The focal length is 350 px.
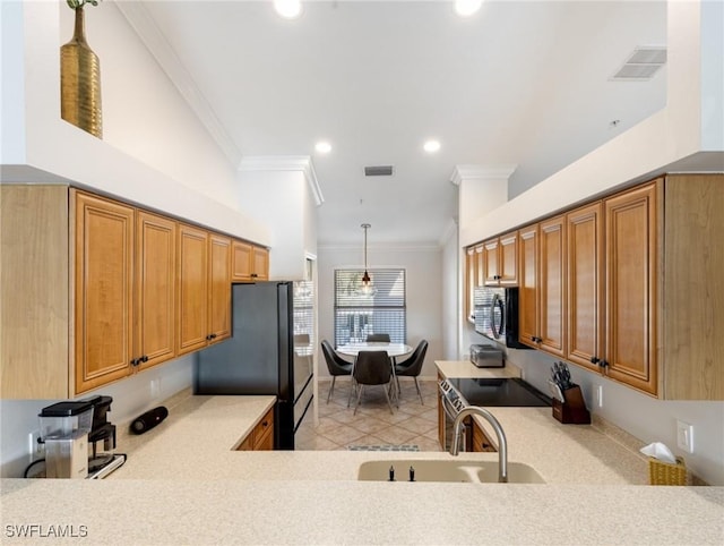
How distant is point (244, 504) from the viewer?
1079mm

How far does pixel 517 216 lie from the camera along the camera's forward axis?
2350 mm

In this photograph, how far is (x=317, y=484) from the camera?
1.18 metres

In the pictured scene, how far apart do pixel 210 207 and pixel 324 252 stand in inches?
175

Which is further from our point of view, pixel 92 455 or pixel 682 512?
pixel 92 455

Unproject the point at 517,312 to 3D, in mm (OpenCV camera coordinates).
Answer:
(1073, 269, 2406)

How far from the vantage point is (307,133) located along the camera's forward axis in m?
2.99

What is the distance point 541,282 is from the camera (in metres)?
2.08

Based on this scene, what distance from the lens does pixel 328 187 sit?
4117mm

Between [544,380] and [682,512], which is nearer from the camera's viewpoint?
[682,512]

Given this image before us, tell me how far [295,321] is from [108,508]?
1.80 m

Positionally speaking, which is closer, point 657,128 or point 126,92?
point 657,128

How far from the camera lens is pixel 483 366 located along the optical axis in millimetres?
3398

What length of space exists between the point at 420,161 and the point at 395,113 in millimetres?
842

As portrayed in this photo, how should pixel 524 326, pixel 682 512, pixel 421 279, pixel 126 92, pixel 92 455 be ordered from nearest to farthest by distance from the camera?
pixel 682 512 → pixel 92 455 → pixel 126 92 → pixel 524 326 → pixel 421 279

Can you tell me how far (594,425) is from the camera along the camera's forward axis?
6.73 feet

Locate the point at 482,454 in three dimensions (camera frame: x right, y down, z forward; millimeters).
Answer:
(599, 903, 1736)

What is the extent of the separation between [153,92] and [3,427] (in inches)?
71.0

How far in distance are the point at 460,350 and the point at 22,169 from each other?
3.58 meters

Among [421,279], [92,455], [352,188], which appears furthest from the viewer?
[421,279]

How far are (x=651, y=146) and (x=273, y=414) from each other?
255cm

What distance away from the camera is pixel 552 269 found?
1.95 meters

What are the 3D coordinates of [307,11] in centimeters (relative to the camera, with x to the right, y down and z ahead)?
(-29, -139, 185)
